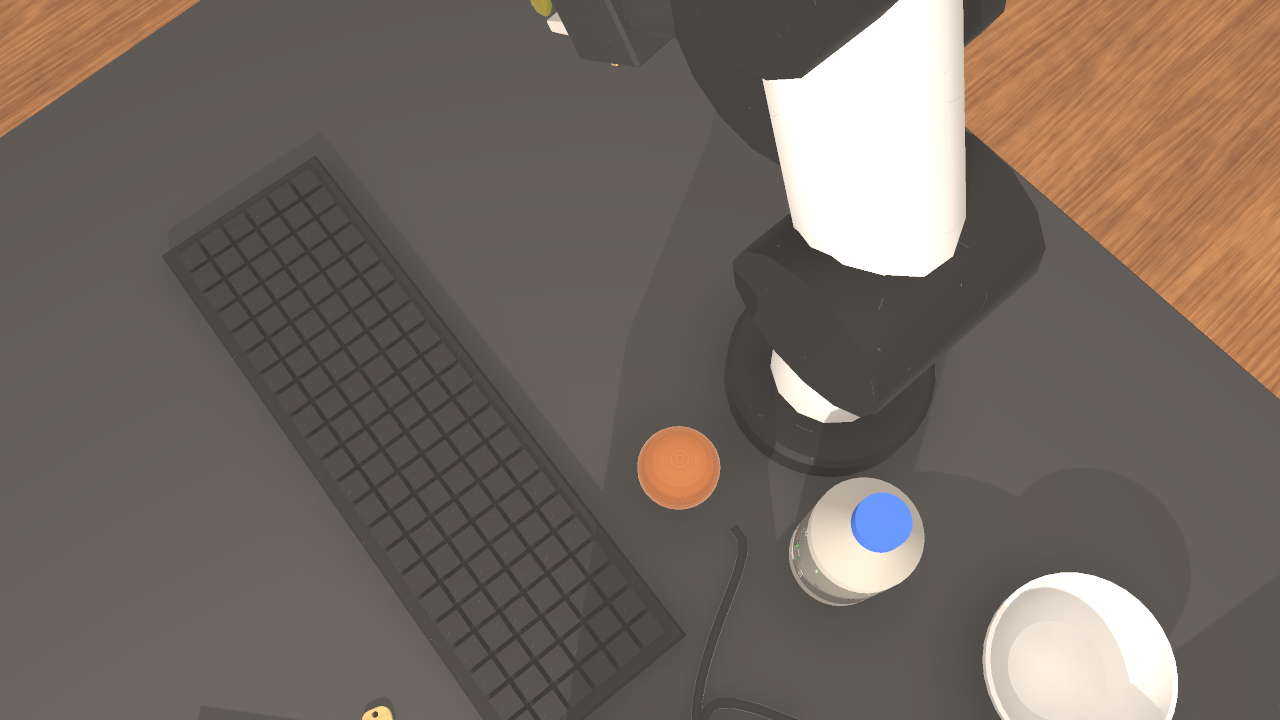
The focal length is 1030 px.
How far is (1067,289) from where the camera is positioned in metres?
0.730

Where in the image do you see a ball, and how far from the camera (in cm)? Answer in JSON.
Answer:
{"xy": [678, 467], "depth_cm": 63.8}

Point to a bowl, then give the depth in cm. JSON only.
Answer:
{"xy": [1078, 654], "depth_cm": 64.8}

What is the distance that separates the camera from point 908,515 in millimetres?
540

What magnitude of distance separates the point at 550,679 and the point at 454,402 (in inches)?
7.55

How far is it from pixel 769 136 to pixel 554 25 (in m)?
0.242

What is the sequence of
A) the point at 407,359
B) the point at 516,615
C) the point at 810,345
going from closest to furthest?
the point at 810,345 < the point at 516,615 < the point at 407,359

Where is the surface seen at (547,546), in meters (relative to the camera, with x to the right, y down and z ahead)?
(-0.059, 0.120, 0.660)

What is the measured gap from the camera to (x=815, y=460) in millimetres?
658

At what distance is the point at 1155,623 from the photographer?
615mm

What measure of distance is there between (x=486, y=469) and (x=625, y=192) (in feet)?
0.756

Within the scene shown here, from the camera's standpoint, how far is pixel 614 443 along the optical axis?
698 mm

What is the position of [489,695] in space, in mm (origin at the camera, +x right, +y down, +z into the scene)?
(-93, 207, 634)

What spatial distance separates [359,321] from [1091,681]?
0.533 metres

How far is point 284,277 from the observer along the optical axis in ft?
2.363

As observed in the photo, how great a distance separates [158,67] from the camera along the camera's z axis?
79.5 cm

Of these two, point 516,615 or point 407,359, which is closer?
point 516,615

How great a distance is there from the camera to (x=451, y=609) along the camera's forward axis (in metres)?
0.651

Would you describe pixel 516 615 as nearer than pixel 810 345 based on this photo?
No
